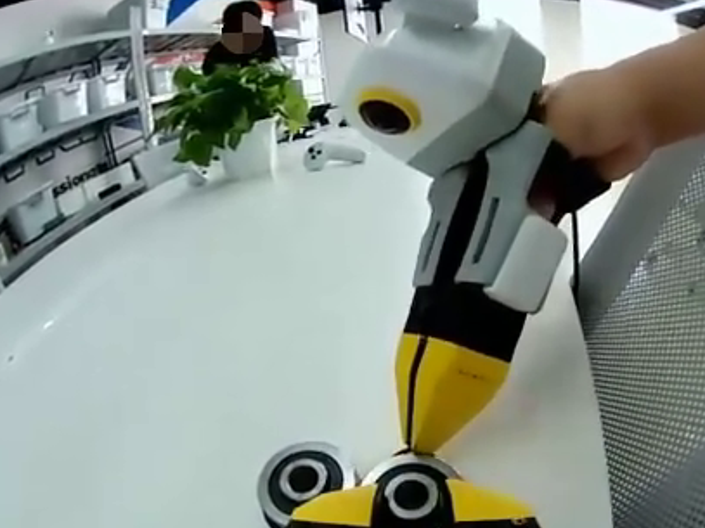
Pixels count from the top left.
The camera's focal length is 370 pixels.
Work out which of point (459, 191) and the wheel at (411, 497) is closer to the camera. the wheel at (411, 497)
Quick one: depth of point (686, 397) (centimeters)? 11.4 centimeters
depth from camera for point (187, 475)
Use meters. 0.155 meters
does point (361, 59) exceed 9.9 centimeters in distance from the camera yep
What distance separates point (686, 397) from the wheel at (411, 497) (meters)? 0.145 meters
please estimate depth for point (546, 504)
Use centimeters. 10.9 centimeters
